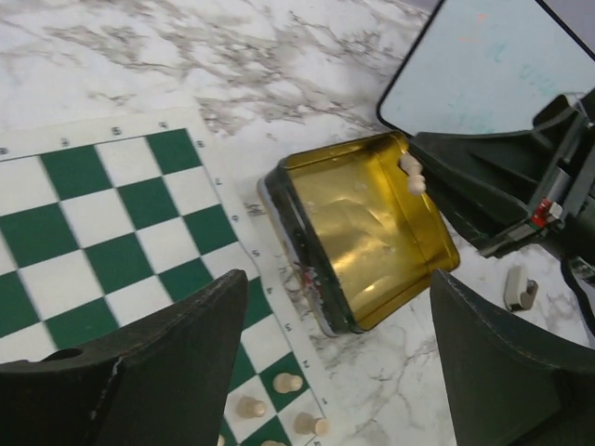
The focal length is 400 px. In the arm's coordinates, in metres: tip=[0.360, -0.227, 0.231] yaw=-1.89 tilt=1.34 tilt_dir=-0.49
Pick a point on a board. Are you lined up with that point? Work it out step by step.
Board: pixel (499, 58)
Where the gripper would land if it went straight down: (178, 343)
Offset right in the picture ≈ 0.278 m
Offset up in the picture ≈ 0.341 m
Picture right, in the arm's axes = (cos(yaw), sin(yaw)) = (cos(-1.89), sin(-1.89)) = (-0.314, -0.949)
Picture up, in the arm's axes = (-sin(yaw), cos(yaw)) = (0.949, -0.314)
Move = offset right × picture right + offset up × picture up = 0.278 × (-0.314, -0.949) + 0.341 × (0.949, -0.314) = (0.236, -0.371) m
Target = tip + move = (0.360, -0.227) + (0.236, -0.371) = (0.596, -0.598) m
Length of the move = √(0.236² + (-0.371)²) = 0.440 m
Lined up (within 0.02 m)? 0.440 ≥ 0.02, so no
